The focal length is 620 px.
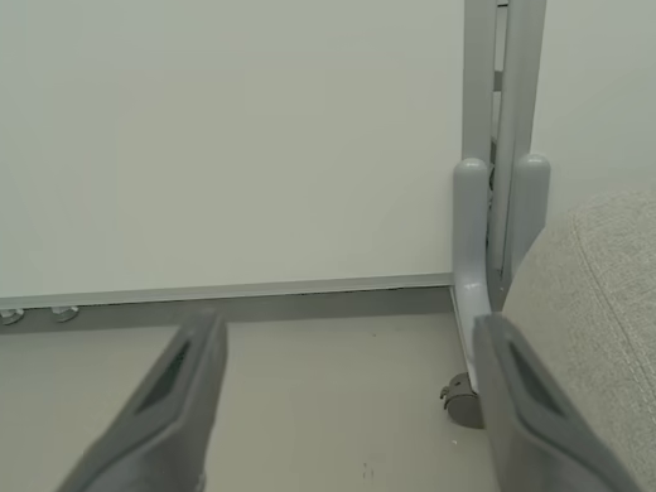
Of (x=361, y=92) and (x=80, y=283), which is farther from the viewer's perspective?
(x=80, y=283)

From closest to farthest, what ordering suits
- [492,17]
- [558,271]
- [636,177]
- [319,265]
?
[558,271] < [492,17] < [636,177] < [319,265]

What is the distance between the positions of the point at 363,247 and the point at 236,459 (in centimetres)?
30.0

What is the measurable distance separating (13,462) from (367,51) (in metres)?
0.620

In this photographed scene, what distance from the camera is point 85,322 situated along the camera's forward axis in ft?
3.025

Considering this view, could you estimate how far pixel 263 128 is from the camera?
71.1 cm

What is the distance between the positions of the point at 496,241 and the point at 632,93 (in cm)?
21.9

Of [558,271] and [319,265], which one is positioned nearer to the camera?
[558,271]

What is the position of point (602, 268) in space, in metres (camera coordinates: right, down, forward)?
(0.164, 0.013, 0.369)

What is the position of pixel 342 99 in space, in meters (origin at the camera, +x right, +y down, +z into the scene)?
(0.016, -0.161, 0.690)

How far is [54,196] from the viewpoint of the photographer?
76.9cm

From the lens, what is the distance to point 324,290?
828 millimetres

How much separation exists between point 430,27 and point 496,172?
185mm

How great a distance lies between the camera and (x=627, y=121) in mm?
685

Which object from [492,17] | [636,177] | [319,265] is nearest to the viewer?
[492,17]

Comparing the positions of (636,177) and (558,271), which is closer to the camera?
(558,271)

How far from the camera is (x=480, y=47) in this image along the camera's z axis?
657mm

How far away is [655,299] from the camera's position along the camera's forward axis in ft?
1.067

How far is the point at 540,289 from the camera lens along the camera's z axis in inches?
16.18

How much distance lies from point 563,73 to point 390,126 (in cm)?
18.9

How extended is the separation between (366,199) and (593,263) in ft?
1.308

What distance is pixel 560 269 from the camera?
403mm

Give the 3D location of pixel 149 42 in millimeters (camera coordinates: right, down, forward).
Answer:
(-189, -216, 665)
